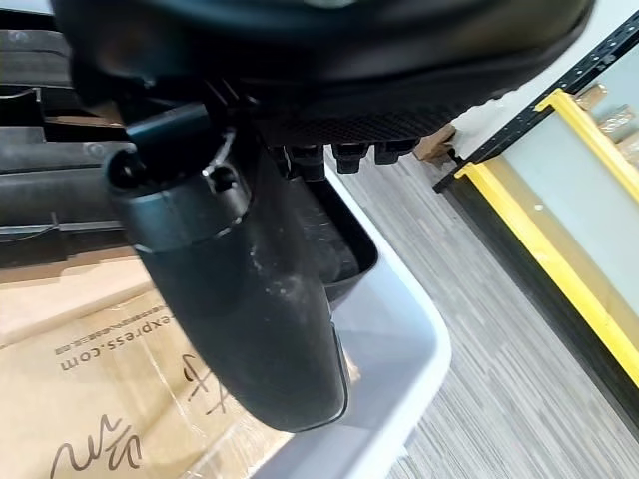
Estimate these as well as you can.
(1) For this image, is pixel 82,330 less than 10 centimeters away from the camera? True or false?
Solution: False.
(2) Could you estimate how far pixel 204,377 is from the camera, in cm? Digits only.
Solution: 21.3
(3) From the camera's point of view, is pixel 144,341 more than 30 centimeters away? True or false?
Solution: False.
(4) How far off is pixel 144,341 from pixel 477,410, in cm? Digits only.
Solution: 96.0
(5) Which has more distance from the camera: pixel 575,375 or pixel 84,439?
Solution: pixel 575,375
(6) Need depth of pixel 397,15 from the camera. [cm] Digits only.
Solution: 4.2
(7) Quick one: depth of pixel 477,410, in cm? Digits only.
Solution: 86.6
